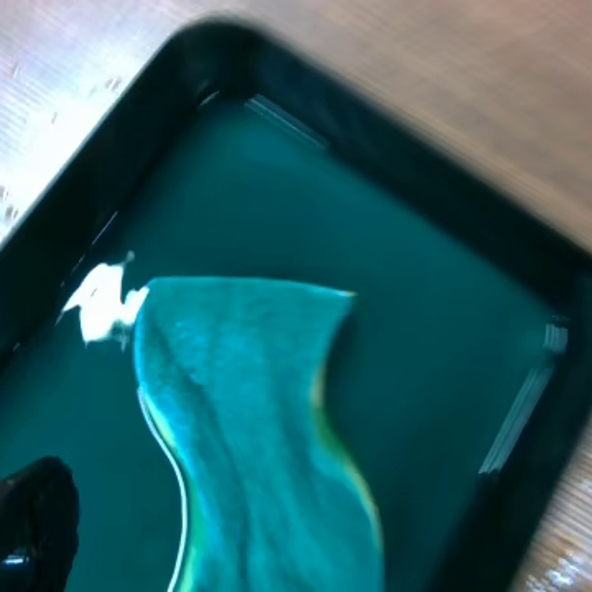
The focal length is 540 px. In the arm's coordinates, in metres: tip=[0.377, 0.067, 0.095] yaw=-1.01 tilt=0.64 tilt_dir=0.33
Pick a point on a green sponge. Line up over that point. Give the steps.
Green sponge: at (234, 336)
Spot straight below the gripper: (299, 444)
Error right in the image ≈ -0.021 m
Error up in the image ≈ 0.034 m
Image right, in the arm's axes = (cos(yaw), sin(yaw)) = (cos(-1.01), sin(-1.01)) = (0.532, -0.847)
Image up, in the arm's axes = (-sin(yaw), cos(yaw)) = (0.847, 0.532)
Move = error right · image right + error up · image up = -0.021 · (0.532, -0.847) + 0.034 · (0.847, 0.532) = (0.018, 0.036) m
New position = tip + move = (0.377, 0.067) + (0.018, 0.036) = (0.395, 0.103) m
Distance to move = √(0.018² + 0.036²) = 0.040 m
Already lined up (within 0.02 m)? 0.040 ≥ 0.02, so no
